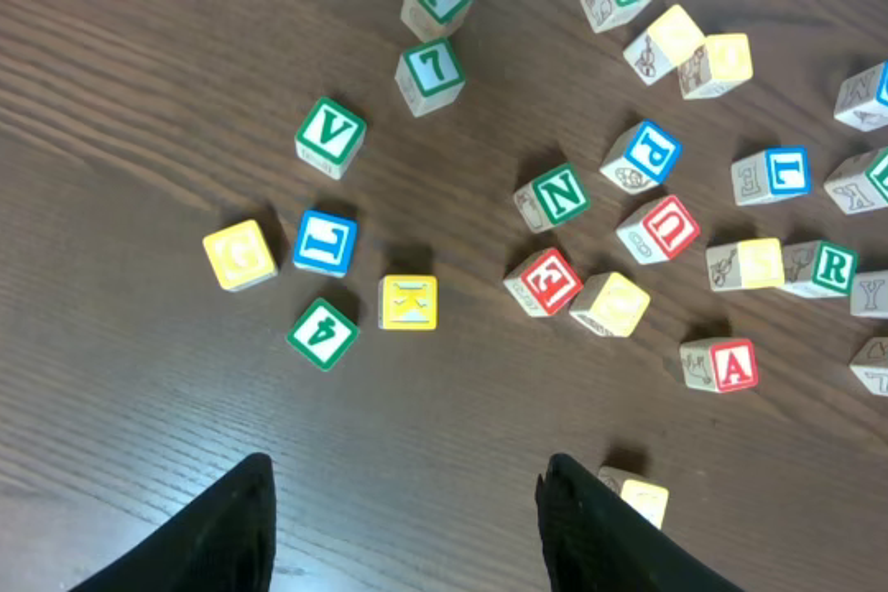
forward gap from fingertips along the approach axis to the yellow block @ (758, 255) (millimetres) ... 241
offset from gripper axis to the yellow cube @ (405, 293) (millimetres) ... 1 to the right and 58 down
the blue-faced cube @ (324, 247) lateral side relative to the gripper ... left
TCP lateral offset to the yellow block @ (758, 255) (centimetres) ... 22.4 to the right
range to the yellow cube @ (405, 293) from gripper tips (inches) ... 8.2
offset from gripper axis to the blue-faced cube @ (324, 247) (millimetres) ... 43 to the left and 33 down
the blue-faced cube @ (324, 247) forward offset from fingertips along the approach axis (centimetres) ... 20.5
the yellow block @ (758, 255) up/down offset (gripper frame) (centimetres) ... 5.1 down
